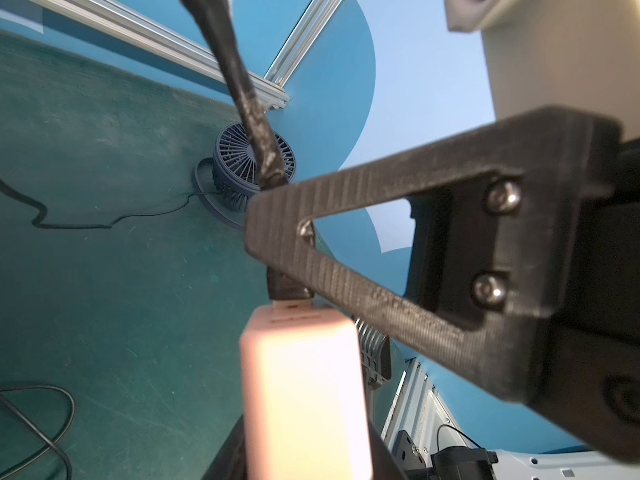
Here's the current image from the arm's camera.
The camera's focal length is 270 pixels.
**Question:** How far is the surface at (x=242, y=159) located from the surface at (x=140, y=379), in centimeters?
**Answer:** Looks like 27.4 centimeters.

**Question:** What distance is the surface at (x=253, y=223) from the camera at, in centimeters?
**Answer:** Around 7.2 centimeters.

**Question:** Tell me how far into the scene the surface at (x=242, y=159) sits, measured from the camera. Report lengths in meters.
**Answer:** Estimated at 0.379 meters.

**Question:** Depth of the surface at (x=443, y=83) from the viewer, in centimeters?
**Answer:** The camera is 49.1 centimeters from the surface at (x=443, y=83).

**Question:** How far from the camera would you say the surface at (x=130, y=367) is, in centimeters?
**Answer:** It's roughly 22.6 centimeters from the lens.

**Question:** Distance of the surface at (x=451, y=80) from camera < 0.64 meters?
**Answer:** Yes.

